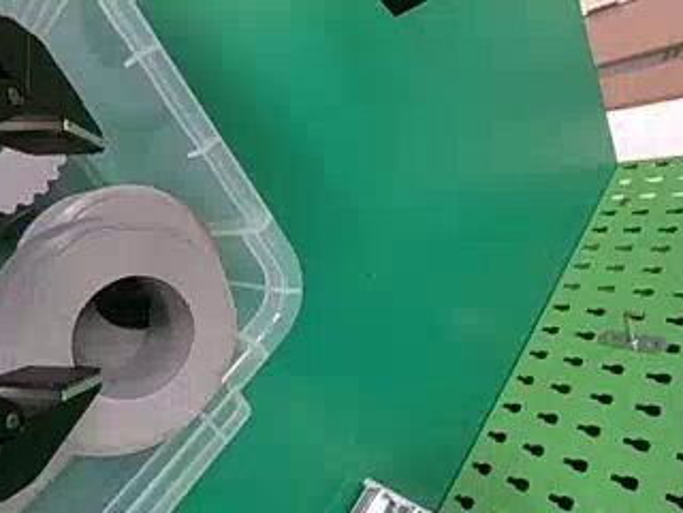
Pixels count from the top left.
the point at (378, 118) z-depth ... 20.1 in.
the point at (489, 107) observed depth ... 26.0 in.
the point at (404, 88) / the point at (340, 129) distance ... 4.6 in.
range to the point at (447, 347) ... 23.8 in.
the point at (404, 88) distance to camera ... 21.3 in.
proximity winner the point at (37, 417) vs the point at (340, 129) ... The point at (37, 417).
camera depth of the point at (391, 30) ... 20.6 in.
